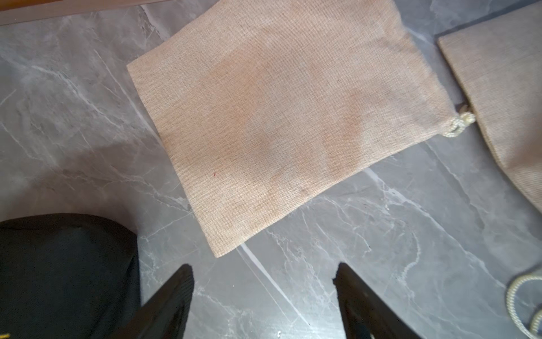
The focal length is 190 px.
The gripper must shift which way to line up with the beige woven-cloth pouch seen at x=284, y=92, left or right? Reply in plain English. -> Right, judging by the image.
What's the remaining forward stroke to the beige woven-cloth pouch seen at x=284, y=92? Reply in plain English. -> About 129 millimeters.
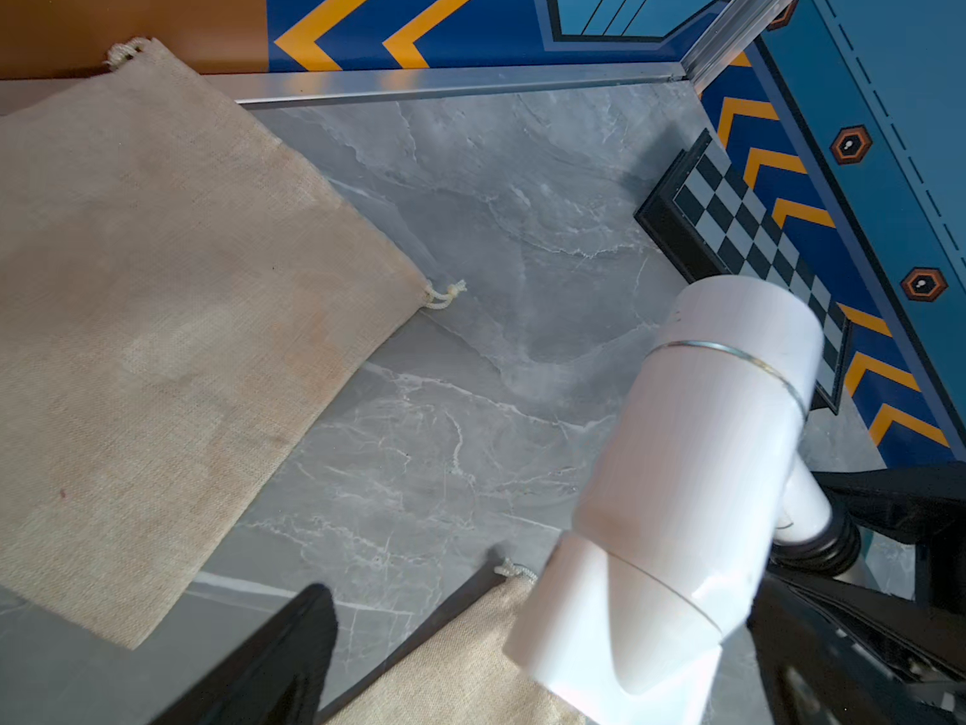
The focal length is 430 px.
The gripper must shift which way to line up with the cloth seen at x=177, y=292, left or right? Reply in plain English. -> Left, judging by the image.
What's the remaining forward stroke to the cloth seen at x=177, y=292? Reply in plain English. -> About 166 millimeters.
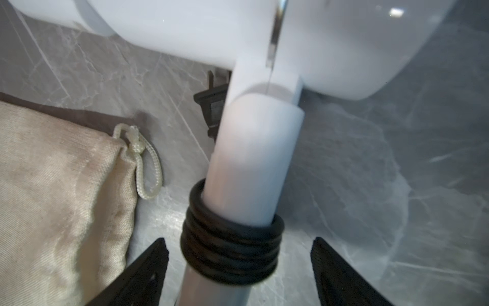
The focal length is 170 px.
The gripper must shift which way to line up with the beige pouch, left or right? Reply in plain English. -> Left, judging by the image.
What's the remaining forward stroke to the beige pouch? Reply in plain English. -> About 20 millimeters.
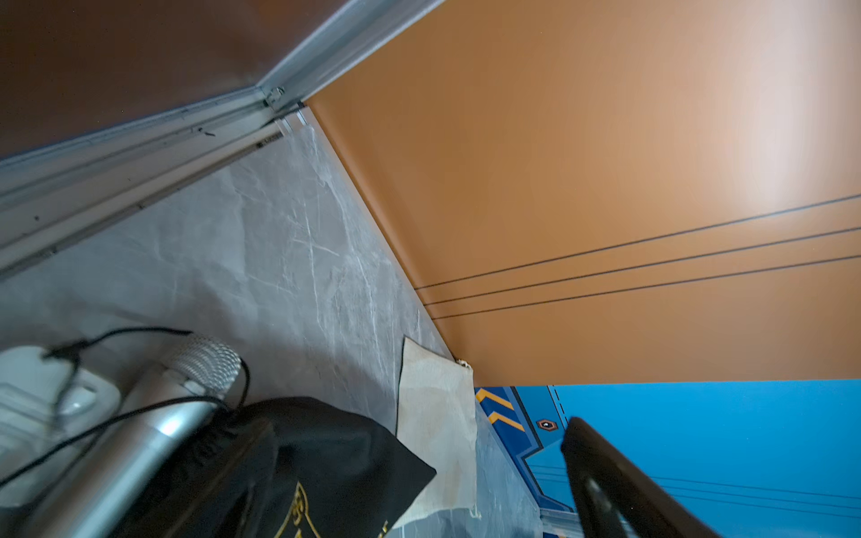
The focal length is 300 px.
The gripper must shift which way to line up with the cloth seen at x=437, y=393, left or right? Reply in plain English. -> Right, judging by the image.
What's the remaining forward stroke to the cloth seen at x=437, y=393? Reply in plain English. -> About 293 millimeters.
